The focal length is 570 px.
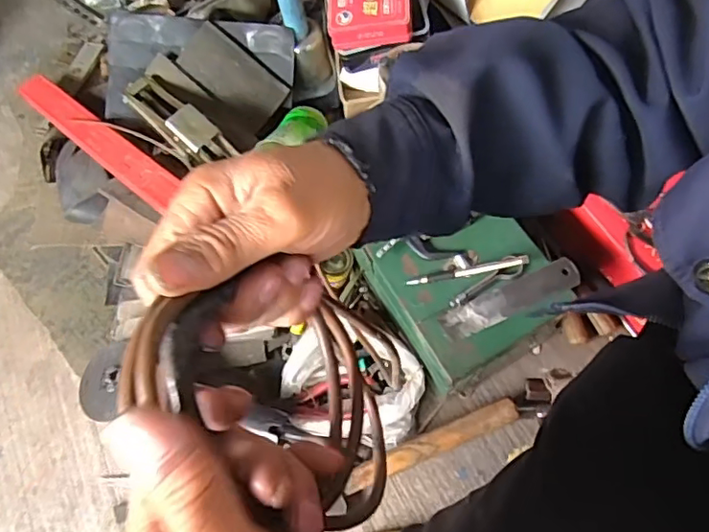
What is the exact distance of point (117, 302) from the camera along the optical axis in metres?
0.757

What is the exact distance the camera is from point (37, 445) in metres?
0.724

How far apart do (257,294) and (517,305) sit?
0.395 meters

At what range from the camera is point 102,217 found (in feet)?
2.434

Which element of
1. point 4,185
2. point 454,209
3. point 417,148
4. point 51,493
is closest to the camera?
point 417,148

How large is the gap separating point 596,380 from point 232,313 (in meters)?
0.240

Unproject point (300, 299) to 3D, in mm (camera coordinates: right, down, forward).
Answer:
(-26, 15, 277)

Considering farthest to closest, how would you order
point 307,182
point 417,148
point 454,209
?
point 454,209, point 417,148, point 307,182

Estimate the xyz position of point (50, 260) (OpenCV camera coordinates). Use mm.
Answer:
(-412, -10, 796)

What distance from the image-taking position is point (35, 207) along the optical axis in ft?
2.660

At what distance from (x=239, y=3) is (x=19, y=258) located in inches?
17.89

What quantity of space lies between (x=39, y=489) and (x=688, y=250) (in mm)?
738

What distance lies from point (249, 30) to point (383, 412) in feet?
1.670

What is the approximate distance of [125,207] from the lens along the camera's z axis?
74.9 cm

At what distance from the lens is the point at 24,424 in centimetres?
73.3

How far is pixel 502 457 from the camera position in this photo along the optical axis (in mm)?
679

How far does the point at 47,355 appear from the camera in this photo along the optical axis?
755 millimetres

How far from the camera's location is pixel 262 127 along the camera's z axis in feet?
2.468

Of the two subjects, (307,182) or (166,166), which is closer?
(307,182)

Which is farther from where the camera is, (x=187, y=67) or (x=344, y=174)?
(x=187, y=67)

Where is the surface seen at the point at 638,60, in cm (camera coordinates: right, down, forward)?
(14.3, -10.4, 27.9)

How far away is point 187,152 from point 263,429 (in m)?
0.341

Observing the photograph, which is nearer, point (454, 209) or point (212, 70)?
point (454, 209)
